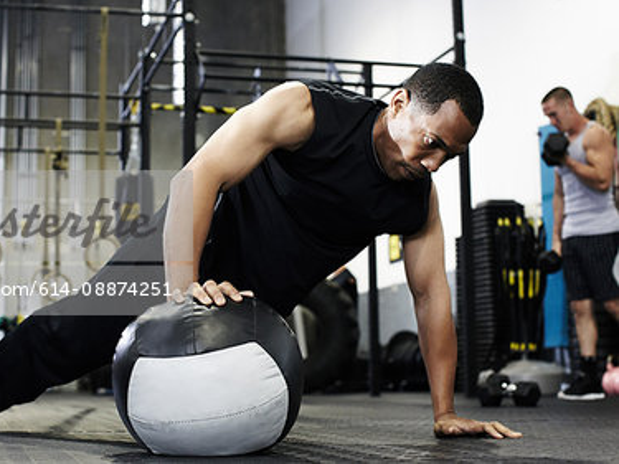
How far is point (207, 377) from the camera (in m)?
1.529
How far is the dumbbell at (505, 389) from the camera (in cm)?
334.6
